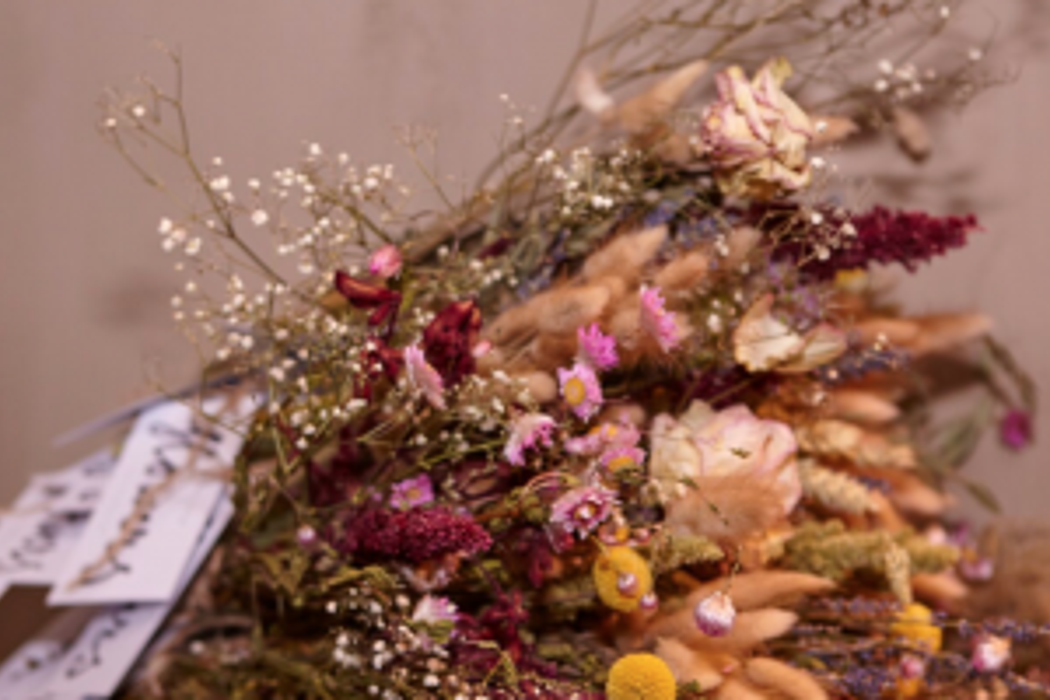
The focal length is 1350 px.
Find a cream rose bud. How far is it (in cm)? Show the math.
Location: (722, 449)
Edges: (652, 439), (796, 463)
Apparent size = sqrt((796 - 652)^2 + (463 - 439)^2) = 146 px
True size ≈ 4.3 cm
Distance from the camera = focal length * true size / apparent size = 1350 * 4.3 / 146 = 39.8 cm
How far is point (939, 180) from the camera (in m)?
0.506
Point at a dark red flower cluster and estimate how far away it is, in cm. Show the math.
Location: (894, 239)
Edges: (799, 257), (978, 222)
Apparent size = sqrt((978 - 799)^2 + (257 - 222)^2) = 182 px
True size ≈ 5.5 cm
Distance from the camera = focal length * true size / apparent size = 1350 * 5.5 / 182 = 40.8 cm
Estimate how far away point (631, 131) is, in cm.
45.1
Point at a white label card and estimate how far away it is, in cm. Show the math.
Location: (155, 502)
Edges: (89, 603), (229, 393)
Apparent size = sqrt((229 - 89)^2 + (603 - 393)^2) = 252 px
True size ≈ 8.8 cm
Distance from the camera = focal length * true size / apparent size = 1350 * 8.8 / 252 = 47.1 cm
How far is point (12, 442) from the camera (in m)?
0.554
